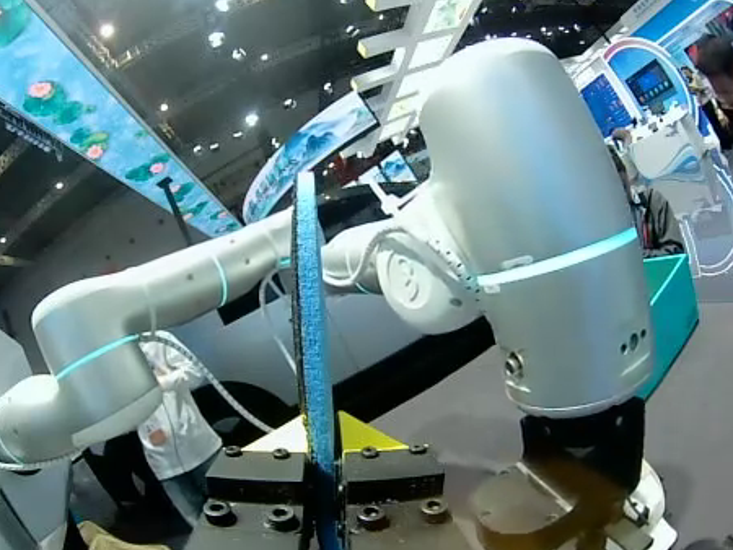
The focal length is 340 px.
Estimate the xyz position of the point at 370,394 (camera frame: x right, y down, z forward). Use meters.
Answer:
(0.045, 0.944, 2.625)

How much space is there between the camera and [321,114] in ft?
21.746

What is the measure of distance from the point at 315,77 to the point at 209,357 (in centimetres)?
565.8

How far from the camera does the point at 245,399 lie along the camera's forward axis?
8.031 ft

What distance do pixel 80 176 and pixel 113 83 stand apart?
192.2cm

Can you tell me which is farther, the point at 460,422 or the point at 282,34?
the point at 282,34

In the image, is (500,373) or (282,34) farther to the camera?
(282,34)

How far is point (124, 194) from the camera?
18.077 feet

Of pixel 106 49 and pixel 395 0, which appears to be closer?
pixel 106 49

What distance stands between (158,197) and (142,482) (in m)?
5.314

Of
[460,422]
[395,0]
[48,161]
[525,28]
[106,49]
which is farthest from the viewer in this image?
[525,28]

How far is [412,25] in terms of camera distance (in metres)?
5.515

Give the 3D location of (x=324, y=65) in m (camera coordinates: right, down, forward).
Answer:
(-0.683, -4.039, 5.751)

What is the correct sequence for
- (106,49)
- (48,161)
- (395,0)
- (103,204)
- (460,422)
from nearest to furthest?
(460,422)
(106,49)
(48,161)
(395,0)
(103,204)

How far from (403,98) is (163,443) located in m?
7.758

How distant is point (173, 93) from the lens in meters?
4.511

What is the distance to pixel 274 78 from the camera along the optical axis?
5434mm

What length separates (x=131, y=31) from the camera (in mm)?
3122

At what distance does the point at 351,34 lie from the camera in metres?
5.308

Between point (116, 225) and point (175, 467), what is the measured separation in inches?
241.40

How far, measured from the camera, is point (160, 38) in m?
3.527

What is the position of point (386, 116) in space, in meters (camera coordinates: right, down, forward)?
(0.514, -3.473, 7.018)

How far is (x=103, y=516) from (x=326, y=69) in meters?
7.758
